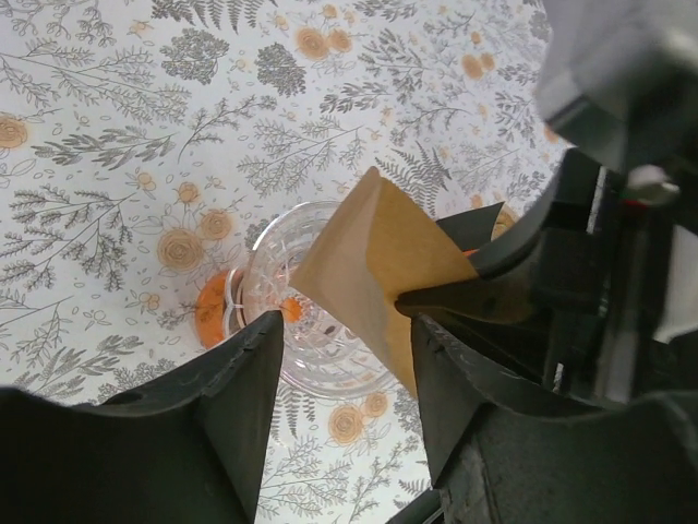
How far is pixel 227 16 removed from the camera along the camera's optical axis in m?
0.447

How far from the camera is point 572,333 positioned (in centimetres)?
11.5

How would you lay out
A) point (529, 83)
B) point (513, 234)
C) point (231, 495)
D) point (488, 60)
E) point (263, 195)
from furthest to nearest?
point (529, 83) > point (488, 60) > point (263, 195) > point (513, 234) > point (231, 495)

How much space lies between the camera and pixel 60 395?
1.072ft

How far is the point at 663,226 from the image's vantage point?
0.101 m

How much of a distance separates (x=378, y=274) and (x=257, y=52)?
0.371 metres

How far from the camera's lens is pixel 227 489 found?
3.18 inches

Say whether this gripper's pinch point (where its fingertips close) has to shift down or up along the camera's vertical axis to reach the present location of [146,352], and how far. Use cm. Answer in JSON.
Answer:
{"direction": "down", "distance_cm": 5.4}

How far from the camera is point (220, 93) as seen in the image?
43.0cm

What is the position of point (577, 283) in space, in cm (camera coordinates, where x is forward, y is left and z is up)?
(10.2, -5.5, -0.4)

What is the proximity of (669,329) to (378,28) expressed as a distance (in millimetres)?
557

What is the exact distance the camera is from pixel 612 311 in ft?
0.338

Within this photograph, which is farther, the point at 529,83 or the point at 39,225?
the point at 529,83

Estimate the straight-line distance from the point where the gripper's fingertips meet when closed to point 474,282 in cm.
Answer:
5.2

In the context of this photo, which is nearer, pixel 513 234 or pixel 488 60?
pixel 513 234

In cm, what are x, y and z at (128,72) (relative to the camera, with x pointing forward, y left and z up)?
(38.9, 20.6, 17.9)

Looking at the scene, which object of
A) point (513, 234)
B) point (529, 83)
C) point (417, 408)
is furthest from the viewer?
point (529, 83)

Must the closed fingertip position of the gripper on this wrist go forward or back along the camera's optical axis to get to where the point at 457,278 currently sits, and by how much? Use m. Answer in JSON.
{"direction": "forward", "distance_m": 0.024}

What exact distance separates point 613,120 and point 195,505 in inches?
3.66

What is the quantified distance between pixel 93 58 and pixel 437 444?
0.438m

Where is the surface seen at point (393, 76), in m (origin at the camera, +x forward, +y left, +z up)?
(0.546, -0.055, 0.244)

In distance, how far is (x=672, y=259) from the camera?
9.7 cm

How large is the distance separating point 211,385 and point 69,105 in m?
0.389

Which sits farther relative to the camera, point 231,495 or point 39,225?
point 39,225

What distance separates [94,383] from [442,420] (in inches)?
13.30

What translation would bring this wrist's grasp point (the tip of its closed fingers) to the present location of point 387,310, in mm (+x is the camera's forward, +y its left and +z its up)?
(57, -20, -2)

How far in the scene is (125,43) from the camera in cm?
39.2
